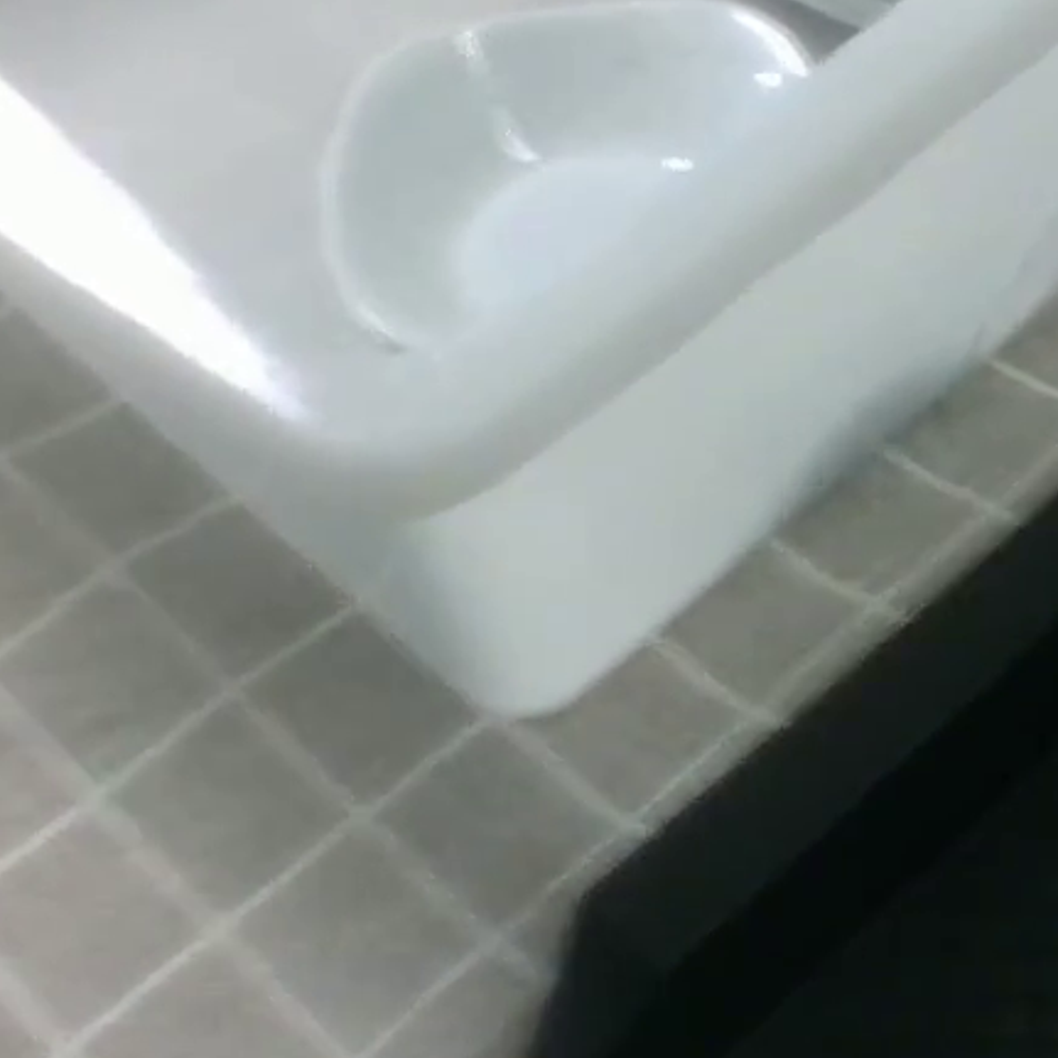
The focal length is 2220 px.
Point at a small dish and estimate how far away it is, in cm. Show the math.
Position in the image: (526, 126)
Edge pixels: (324, 247), (757, 15)
Size in pixels = √((757 - 324)² + (247 - 15)²) = 491 px
Real size ≈ 12.6 cm
Distance = focal length × real size / size in pixels = 2220 × 12.6 / 491 = 57.0 cm
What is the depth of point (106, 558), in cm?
53.8
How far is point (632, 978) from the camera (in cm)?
43.9
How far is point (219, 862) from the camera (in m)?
0.492
